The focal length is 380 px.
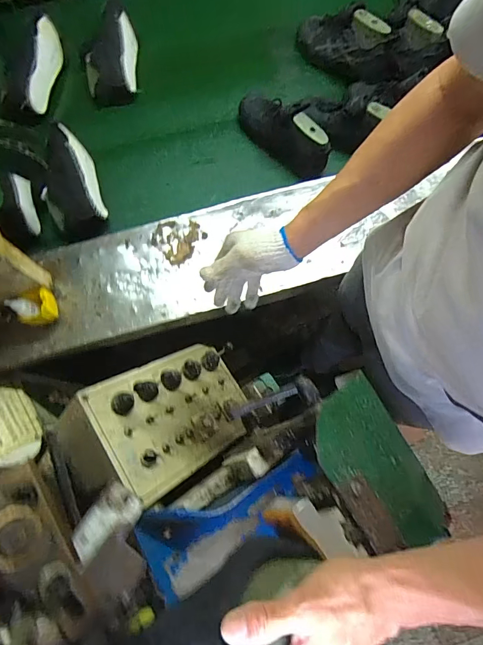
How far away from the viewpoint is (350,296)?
25.91 inches

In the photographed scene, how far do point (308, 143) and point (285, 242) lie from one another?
0.458m

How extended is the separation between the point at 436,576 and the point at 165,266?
682mm

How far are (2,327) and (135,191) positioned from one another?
44.1 cm

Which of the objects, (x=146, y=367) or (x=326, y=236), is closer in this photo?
(x=326, y=236)

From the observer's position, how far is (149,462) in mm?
634

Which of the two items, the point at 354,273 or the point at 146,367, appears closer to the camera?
the point at 354,273

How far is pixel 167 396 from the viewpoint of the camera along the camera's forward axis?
73.8 centimetres

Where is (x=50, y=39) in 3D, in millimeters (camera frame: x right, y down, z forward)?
(-482, -704, 915)

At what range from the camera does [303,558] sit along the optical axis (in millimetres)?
356

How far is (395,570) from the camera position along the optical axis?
0.309m

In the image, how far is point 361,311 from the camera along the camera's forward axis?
0.640 meters

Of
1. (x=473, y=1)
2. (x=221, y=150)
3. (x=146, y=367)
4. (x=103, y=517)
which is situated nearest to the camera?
(x=473, y=1)

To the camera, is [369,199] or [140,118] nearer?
[369,199]

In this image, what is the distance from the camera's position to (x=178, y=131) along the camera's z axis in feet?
3.110

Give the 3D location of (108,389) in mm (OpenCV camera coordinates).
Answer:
(-245, 122, 672)

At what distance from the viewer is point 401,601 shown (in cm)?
29.8

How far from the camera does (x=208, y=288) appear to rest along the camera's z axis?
1.971ft

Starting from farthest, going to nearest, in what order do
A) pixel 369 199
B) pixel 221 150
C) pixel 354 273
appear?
pixel 221 150
pixel 354 273
pixel 369 199

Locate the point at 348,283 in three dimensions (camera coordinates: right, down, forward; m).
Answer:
(0.178, -0.067, 0.665)

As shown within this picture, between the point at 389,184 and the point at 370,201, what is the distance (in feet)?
0.092

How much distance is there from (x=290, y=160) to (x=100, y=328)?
1.926ft

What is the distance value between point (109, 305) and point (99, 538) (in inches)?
19.49
